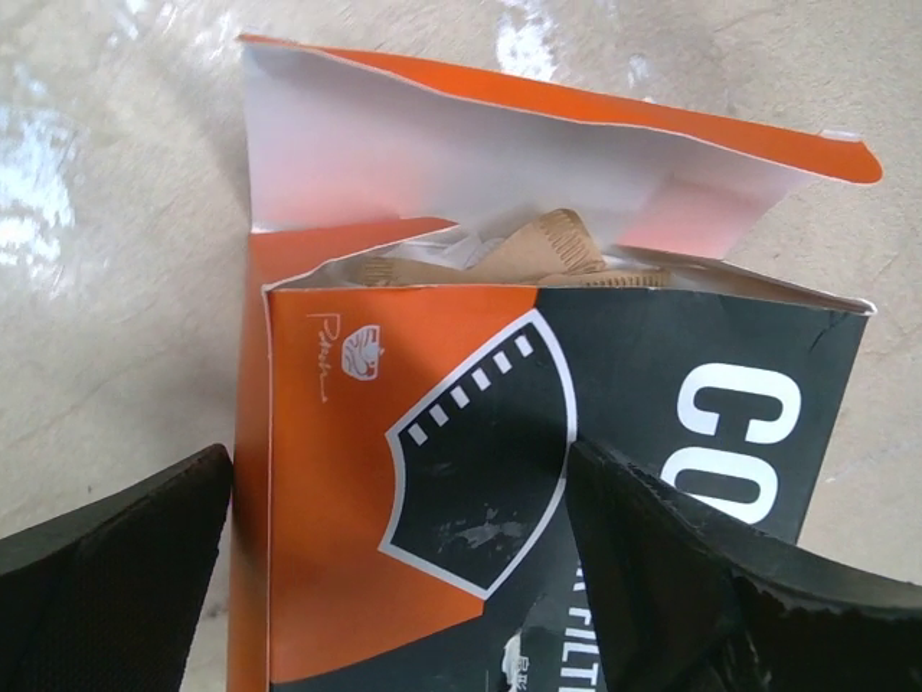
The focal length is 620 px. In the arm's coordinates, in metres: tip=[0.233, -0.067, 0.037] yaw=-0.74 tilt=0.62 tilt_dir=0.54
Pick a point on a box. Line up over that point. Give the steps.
Box: at (427, 476)
Going straight down, the gripper lands at: (408, 453)
Offset right in the picture: about 0.001 m
Offset up in the picture: about 0.000 m
Picture right, in the arm's axes = (cos(yaw), sin(yaw)) = (cos(-0.74), sin(-0.74)) = (0.738, -0.674)
Picture up, in the arm's axes = (-sin(yaw), cos(yaw)) = (0.674, 0.738)
Move = offset right * picture right + offset up * picture up = 0.001 * (0.738, -0.674) + 0.000 * (0.674, 0.738) = (0.001, -0.001) m
New position = tip + move = (0.233, -0.067) + (0.001, -0.001) = (0.234, -0.068) m
Distance to move = sqrt(0.001^2 + (-0.001)^2) = 0.001 m
Lined up already (within 0.02 m)? 0.001 < 0.02, so yes
